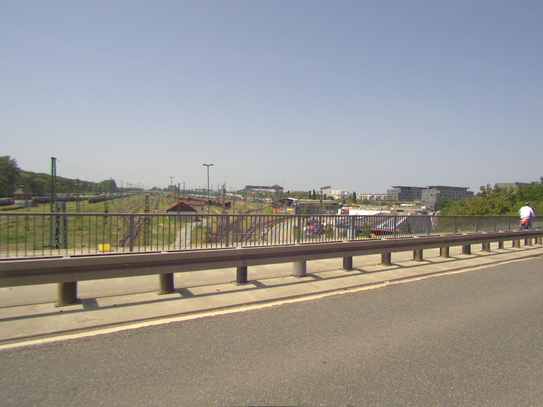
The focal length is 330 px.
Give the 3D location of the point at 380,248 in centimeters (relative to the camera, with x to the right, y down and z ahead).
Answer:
(248, 97, 760)

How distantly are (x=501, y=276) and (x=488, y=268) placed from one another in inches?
42.9

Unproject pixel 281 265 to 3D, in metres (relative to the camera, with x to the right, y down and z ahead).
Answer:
(0.23, 1.31, 7.35)

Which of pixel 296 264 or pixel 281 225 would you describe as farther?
pixel 281 225

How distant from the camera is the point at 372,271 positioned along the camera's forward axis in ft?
23.7

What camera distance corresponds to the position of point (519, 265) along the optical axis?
890 cm

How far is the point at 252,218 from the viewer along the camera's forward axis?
907cm

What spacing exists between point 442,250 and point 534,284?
2.90 m

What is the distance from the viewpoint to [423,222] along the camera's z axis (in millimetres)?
13935

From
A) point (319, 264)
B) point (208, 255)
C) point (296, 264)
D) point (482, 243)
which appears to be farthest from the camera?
point (482, 243)

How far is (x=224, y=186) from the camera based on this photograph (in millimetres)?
60057

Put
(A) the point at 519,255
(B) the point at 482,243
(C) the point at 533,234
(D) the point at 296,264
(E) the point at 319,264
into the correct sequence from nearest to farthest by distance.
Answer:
(D) the point at 296,264, (E) the point at 319,264, (A) the point at 519,255, (B) the point at 482,243, (C) the point at 533,234

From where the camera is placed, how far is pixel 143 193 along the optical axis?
1554 inches

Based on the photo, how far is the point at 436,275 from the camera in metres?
7.29

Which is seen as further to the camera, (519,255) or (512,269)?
(519,255)

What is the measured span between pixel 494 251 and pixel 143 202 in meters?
36.4

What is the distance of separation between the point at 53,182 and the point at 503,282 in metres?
58.5

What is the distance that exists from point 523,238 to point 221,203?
5056 centimetres

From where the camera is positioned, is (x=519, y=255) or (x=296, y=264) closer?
(x=296, y=264)

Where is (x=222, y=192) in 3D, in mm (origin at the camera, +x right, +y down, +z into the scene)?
(-8858, -1890, 60180)

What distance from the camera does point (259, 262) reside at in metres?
5.82

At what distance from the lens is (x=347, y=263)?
7.29 metres

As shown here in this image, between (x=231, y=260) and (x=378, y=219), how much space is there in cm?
809
